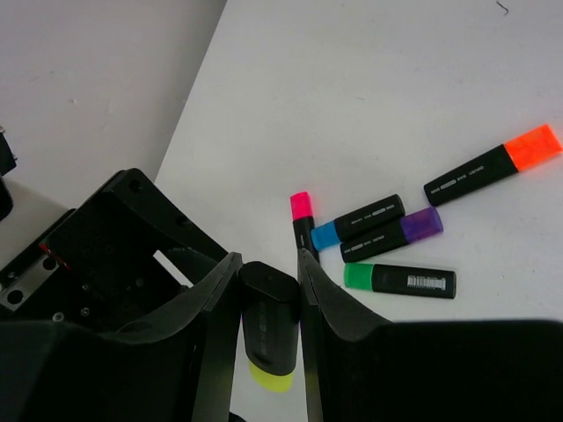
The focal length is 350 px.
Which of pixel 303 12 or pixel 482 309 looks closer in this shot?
pixel 482 309

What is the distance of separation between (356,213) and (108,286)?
249 millimetres

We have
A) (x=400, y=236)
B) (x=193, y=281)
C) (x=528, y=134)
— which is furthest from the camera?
(x=400, y=236)

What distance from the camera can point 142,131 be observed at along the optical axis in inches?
27.47

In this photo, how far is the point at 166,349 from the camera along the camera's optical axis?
0.053 metres

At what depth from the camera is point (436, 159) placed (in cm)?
33.0

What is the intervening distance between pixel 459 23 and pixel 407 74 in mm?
64

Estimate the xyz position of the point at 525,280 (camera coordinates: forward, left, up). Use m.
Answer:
(0.267, -0.188, -0.052)

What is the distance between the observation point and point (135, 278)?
7.81 inches

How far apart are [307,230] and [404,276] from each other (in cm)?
12.4

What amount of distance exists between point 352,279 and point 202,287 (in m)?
0.268

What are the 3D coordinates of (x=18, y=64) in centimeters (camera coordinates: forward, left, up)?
(53.8, 41.4, 23.3)

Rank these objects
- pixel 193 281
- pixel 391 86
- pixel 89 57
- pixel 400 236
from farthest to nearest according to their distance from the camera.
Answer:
pixel 89 57, pixel 391 86, pixel 400 236, pixel 193 281

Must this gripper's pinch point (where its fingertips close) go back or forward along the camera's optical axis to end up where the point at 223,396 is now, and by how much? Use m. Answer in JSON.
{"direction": "back", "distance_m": 0.054}

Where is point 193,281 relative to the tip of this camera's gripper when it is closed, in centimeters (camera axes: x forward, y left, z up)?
(6.4, 5.0, -2.3)

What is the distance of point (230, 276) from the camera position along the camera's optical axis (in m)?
0.113

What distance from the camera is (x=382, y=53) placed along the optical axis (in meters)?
0.396

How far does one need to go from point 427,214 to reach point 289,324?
22.3 cm

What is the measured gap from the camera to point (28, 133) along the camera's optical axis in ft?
1.889

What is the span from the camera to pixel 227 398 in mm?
101

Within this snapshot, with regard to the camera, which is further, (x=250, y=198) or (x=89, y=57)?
(x=89, y=57)

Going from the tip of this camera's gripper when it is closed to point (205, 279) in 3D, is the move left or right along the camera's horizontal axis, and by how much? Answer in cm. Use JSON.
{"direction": "left", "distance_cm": 1.9}

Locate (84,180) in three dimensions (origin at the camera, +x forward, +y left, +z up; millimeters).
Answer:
(659, 379, 63)

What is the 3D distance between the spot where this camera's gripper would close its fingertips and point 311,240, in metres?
0.252

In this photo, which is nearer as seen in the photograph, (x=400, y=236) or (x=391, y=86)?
(x=400, y=236)

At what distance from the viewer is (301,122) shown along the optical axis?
46.0 cm

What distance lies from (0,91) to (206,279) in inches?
24.85
